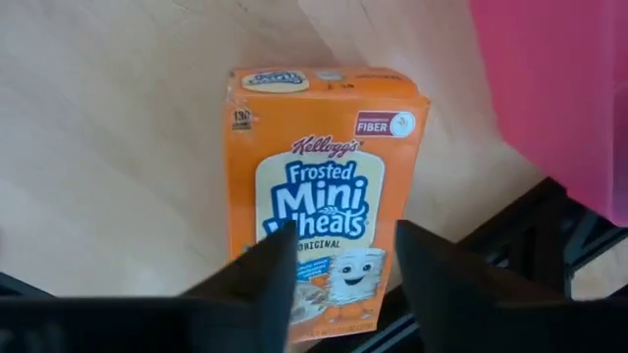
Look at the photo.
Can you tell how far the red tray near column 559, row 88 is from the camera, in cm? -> The red tray near column 559, row 88 sits about 9.9 cm away.
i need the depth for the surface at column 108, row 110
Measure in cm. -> Its depth is about 11.8 cm.
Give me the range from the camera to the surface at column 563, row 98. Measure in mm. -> About 99 mm.
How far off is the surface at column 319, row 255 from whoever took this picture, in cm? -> About 11.0 cm from the camera.
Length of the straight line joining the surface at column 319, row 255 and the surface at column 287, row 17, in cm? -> ~8.8 cm
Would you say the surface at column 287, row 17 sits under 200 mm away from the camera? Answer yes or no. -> yes
